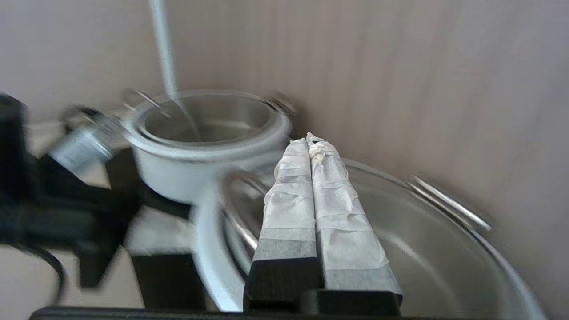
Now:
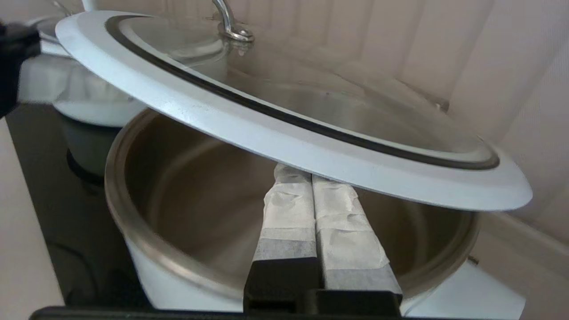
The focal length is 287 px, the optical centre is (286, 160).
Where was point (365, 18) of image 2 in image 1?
[414, 123]
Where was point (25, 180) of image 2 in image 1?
[130, 257]
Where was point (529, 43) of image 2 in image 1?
out of view
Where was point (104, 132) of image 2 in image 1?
[184, 208]
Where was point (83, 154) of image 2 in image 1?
hidden
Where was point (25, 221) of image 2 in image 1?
[134, 299]
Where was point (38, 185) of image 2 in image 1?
[139, 262]
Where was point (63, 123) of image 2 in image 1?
[152, 197]
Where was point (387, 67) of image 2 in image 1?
[434, 168]
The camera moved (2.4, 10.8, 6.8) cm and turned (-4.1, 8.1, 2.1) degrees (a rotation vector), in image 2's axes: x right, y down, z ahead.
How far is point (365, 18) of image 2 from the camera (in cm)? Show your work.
Match in image 1: (414, 123)
Lens distortion: small
Without the rotation = (414, 123) rotated by (4.1, -8.1, -2.1) degrees = (367, 100)
Disparity in y = 100 − 18 = 82 px
Pixels from centre = 100 − 160 = -60 px
Depth = (focal length × move down − pixels from centre × move ahead) / disparity = (287 × 10.8 − (-60) × 6.8) / 82 = (3099.6 − (-408)) / 82 = 3507.6 / 82 = 42.8 cm
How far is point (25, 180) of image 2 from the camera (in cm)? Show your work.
Match in image 1: (130, 257)
Lens distortion: small
Without the rotation = (130, 257) rotated by (4.1, -8.1, -2.1) degrees = (81, 249)
Disparity in y = 249 − 180 = 69 px
Pixels from centre = 249 − 160 = 89 px
Depth = (focal length × move down − pixels from centre × move ahead) / disparity = (287 × 10.8 − 89 × 6.8) / 69 = (3099.6 − 605.2) / 69 = 2494.4 / 69 = 36.2 cm
